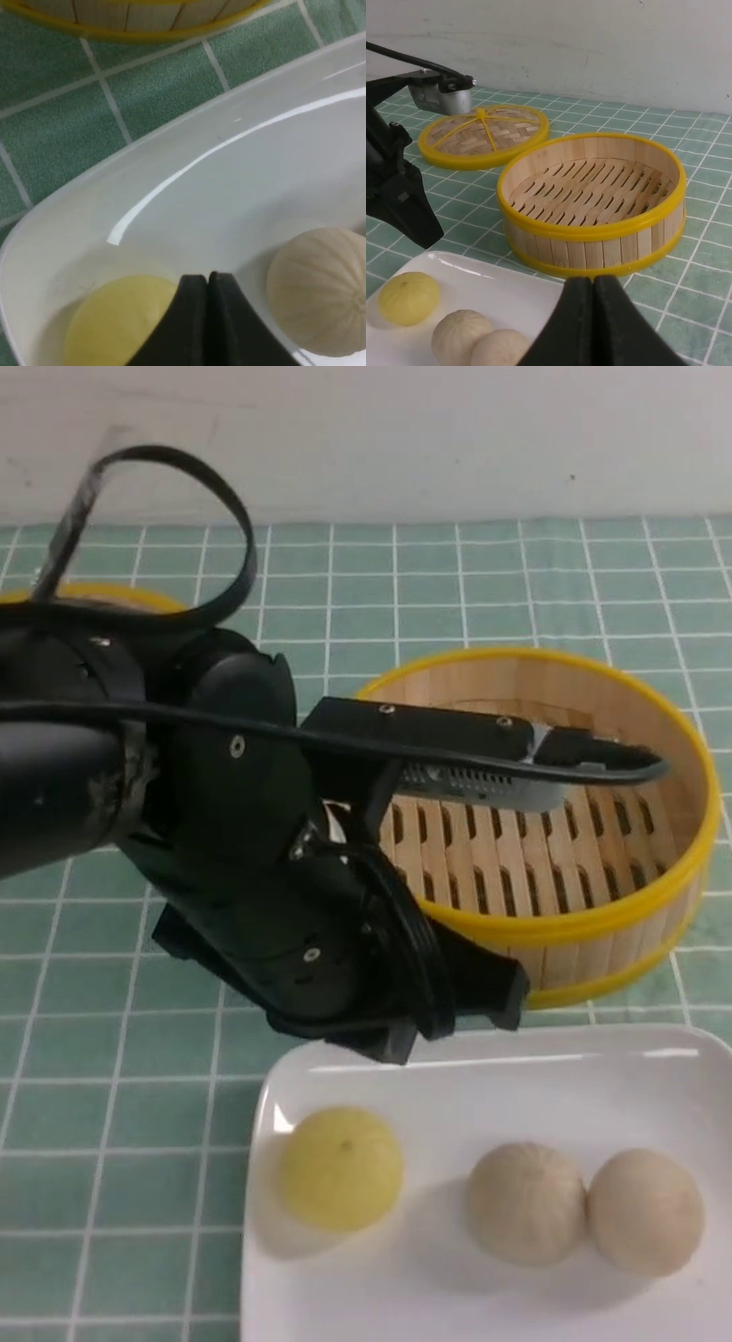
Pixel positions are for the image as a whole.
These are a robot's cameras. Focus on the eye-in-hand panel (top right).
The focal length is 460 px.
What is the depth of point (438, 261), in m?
0.504
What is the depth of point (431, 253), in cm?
50.6
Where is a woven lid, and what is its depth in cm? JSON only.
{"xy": [512, 133], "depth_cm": 75.9}
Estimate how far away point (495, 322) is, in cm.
43.8
